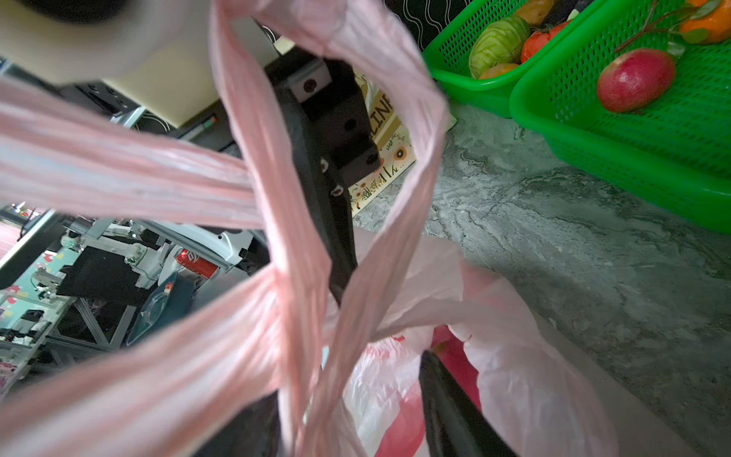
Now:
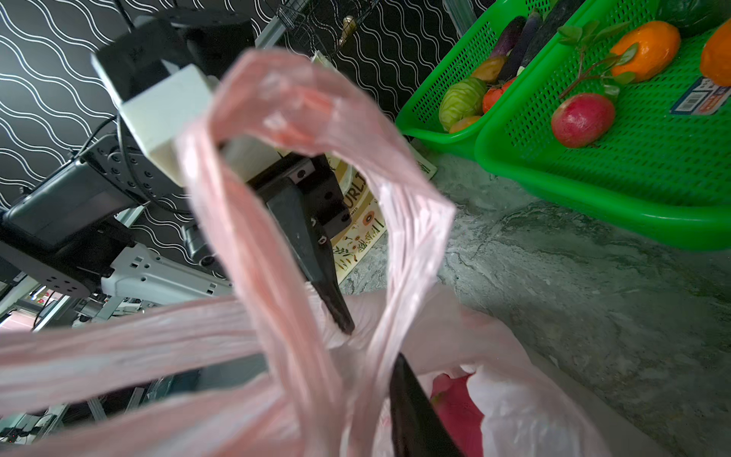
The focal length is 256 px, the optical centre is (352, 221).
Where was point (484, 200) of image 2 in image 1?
[505, 159]
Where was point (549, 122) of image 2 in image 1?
[596, 79]
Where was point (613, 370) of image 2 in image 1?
[611, 336]
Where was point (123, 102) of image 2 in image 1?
moved
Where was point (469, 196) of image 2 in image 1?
[488, 153]
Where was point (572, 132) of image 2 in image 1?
[621, 93]
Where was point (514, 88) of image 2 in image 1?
[567, 33]
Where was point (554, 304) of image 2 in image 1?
[562, 270]
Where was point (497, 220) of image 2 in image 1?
[516, 182]
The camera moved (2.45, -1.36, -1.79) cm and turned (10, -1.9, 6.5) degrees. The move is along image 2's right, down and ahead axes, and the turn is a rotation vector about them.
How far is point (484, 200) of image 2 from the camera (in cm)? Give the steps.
Match in image 1: (505, 159)
Lens distortion: small
With the camera's turn undone = (505, 159) rotated by (-10, 1.9, -6.5) degrees = (506, 187)
Parallax in x = 506 − 484 = 22 px
Pixels from centre = 506 − 352 = 154 px
Depth = (focal length × move right − pixels from centre × move ahead) ÷ parallax = (256 × 2.45 − 154 × (-1.79)) ÷ 22 = (627.2 − (-275.66)) ÷ 22 = 902.86 ÷ 22 = 41.0 cm
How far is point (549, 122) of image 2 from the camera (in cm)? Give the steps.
Match in image 1: (596, 79)
Lens distortion: small, but non-square pixels can throw off triangulation
Depth ≈ 35.9 cm
